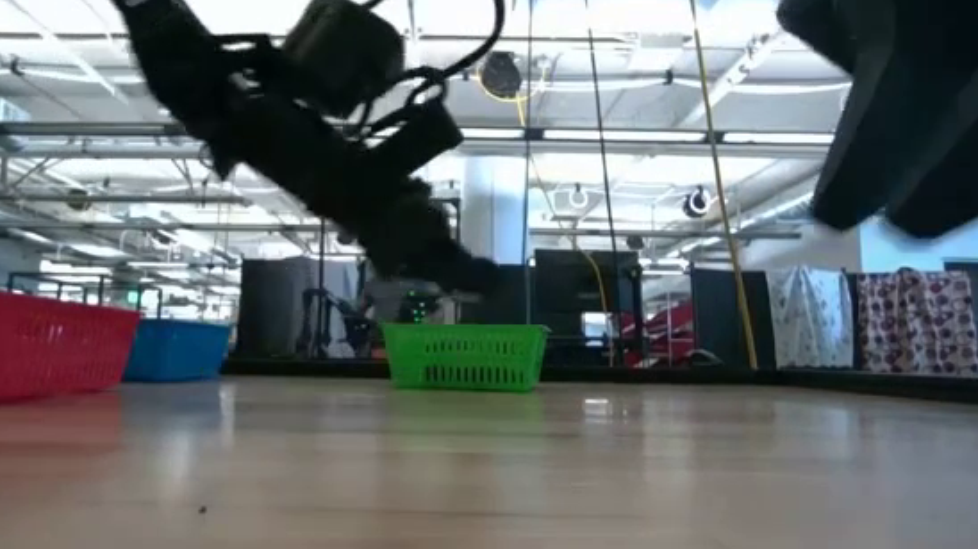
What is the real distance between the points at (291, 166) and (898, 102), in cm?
31.3
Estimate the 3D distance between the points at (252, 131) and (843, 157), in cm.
32.0
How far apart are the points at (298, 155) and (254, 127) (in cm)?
3.3
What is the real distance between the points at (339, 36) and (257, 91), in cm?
9.3
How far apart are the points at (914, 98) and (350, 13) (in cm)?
32.2
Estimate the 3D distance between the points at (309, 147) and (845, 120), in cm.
29.3
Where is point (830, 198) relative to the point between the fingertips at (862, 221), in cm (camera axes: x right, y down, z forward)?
0.0, -0.8, 1.3
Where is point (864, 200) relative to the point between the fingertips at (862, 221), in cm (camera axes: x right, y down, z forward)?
1.0, -0.8, 1.2
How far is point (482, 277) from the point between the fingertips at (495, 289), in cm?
1.8
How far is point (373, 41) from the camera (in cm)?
39.5
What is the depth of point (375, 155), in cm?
38.3
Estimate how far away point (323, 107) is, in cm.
40.6
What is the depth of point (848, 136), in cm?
17.0
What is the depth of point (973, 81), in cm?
13.3
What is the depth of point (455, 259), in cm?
41.1
